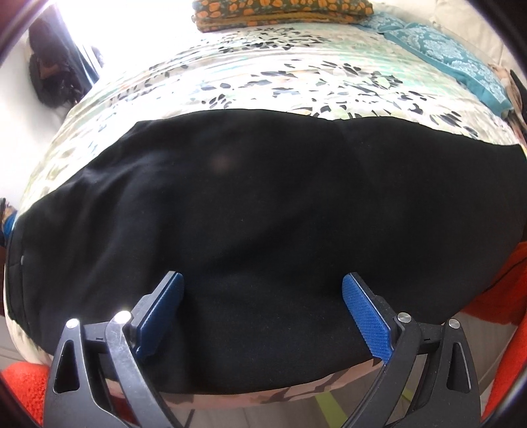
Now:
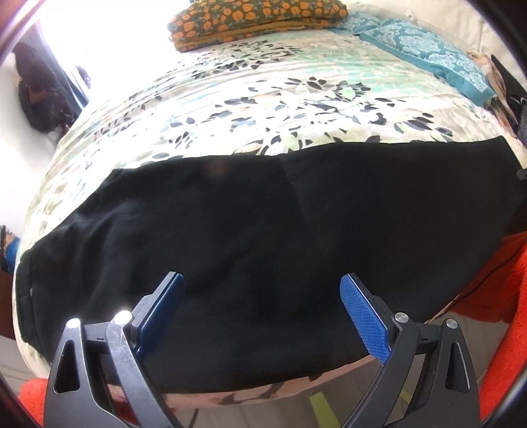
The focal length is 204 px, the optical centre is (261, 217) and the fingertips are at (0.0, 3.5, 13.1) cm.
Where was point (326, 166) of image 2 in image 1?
[386, 137]
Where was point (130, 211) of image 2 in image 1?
[158, 163]
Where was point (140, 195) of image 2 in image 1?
[171, 146]
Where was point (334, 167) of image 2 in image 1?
[392, 139]
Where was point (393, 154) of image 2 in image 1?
[437, 139]
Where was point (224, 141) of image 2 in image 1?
[268, 104]
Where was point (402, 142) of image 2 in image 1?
[443, 131]
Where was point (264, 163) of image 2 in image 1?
[321, 125]
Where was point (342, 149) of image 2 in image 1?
[396, 125]
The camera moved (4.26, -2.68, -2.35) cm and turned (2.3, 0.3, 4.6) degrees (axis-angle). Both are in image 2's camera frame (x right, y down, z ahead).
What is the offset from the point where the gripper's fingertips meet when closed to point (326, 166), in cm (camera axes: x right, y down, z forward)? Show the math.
In image 1: (386, 137)
Lens distortion: too large to triangulate
Depth by eye ≈ 16.9 cm
Right of the camera ≈ 5.8 cm
Down from the camera ≈ -4.5 cm
Offset = (right, down, depth) − fingertips = (5.8, -4.5, 16.9) − (0.0, 3.5, 13.1) = (5.8, -8.0, 3.8) cm
If I closed now, would that point be between the fingertips? no
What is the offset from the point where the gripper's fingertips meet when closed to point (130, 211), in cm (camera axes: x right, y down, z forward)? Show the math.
In image 1: (158, 163)
Lens distortion: too large to triangulate
Depth by eye ≈ 17.5 cm
Right of the camera ≈ -13.2 cm
Down from the camera ≈ -0.6 cm
Offset = (right, down, depth) − fingertips = (-13.2, -0.6, 17.5) − (0.0, 3.5, 13.1) = (-13.2, -4.1, 4.4) cm
If I closed now, would that point be between the fingertips? no
